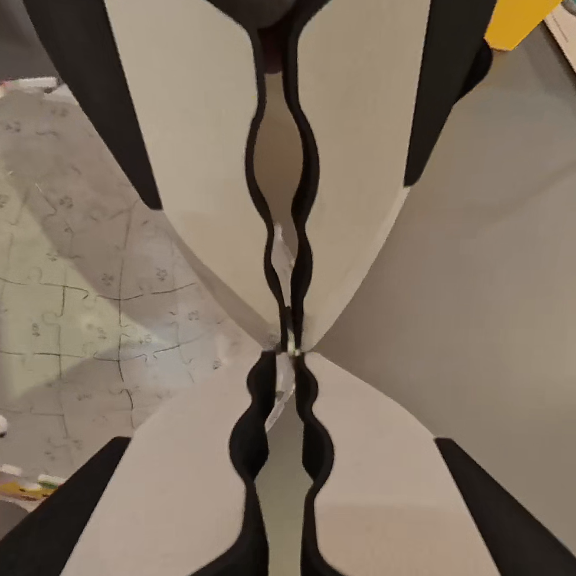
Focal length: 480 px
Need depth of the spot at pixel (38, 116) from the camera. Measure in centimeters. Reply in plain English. The spot at pixel (38, 116) is at a depth of 14.1 cm.
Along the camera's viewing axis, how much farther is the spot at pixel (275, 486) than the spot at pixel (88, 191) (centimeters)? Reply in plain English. The range offset of the spot at pixel (275, 486) beyond the spot at pixel (88, 191) is 5.9 cm.
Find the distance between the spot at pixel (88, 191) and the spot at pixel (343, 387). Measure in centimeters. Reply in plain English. The estimated distance from the spot at pixel (343, 387) to the spot at pixel (88, 191) is 10.4 cm.
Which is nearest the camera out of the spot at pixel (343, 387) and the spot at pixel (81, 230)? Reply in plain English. Out of the spot at pixel (343, 387) and the spot at pixel (81, 230), closest to the camera is the spot at pixel (343, 387).
